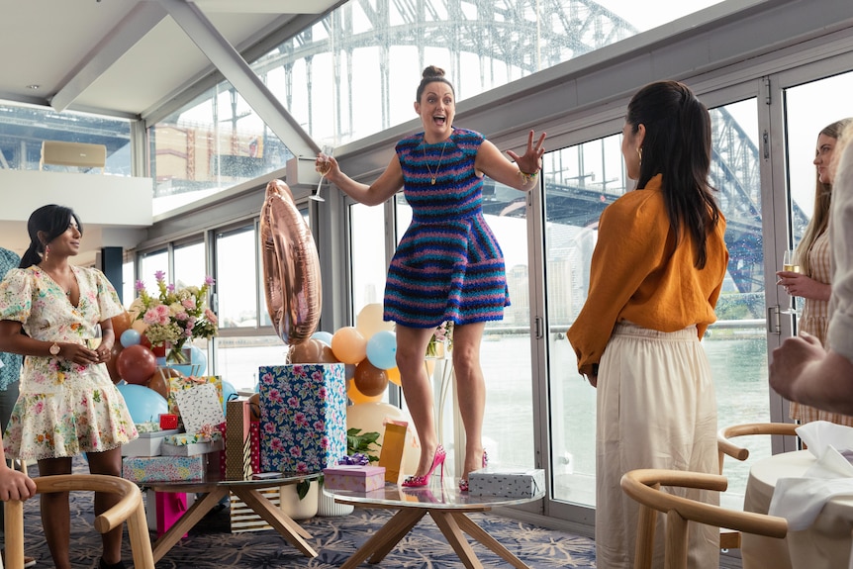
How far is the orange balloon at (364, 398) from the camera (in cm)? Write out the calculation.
Edge pixels: (347, 384), (381, 399)
Physical size ≈ 20.6 cm
Size in the image = √((381 - 347)² + (399 - 384)²) = 37 px
Focal length ≈ 820 px
Distance = focal length × physical size / size in the image = 820 × 20.6 / 37 = 456.5 cm
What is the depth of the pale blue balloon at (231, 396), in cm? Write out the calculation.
Edge pixels: (223, 380), (225, 412)
Physical size ≈ 19.4 cm
Size in the image = √((225 - 223)² + (412 - 380)²) = 32 px
Distance = focal length × physical size / size in the image = 820 × 19.4 / 32 = 497.1 cm
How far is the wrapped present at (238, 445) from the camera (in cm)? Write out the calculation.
Edge pixels: (238, 399), (238, 480)
Physical size ≈ 32.4 cm
Size in the image = 480 - 399 = 81 px
Distance = focal length × physical size / size in the image = 820 × 32.4 / 81 = 328.0 cm
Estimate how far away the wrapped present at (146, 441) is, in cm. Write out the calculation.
Edge pixels: (121, 455), (178, 429)
Physical size ≈ 24.8 cm
Size in the image = √((178 - 121)² + (455 - 429)²) = 63 px
Distance = focal length × physical size / size in the image = 820 × 24.8 / 63 = 322.8 cm
